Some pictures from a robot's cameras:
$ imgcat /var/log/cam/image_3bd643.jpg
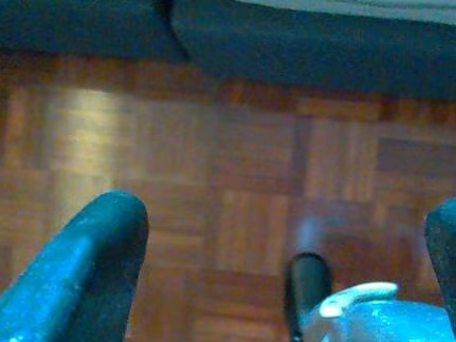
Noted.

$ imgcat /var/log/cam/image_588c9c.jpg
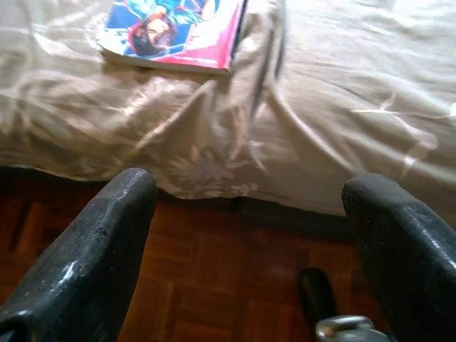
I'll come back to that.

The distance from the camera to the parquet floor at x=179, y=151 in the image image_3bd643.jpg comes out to 26.2 inches.
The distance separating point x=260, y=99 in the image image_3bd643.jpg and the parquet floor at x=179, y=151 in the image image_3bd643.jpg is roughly 5.8 inches.
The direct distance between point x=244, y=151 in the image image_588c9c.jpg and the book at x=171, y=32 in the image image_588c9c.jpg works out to 6.3 inches.
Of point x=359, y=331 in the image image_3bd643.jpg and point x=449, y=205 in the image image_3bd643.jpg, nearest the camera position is point x=449, y=205 in the image image_3bd643.jpg.
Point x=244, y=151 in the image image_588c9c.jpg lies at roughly 12.0 inches from the camera.
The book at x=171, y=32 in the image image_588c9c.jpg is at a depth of 12.8 inches.
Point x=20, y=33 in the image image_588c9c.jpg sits 13.8 inches from the camera.
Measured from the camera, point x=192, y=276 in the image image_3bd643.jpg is 25.8 inches away.
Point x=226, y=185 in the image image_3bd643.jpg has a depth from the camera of 25.9 inches.
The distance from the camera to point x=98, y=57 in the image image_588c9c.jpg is 12.8 inches.
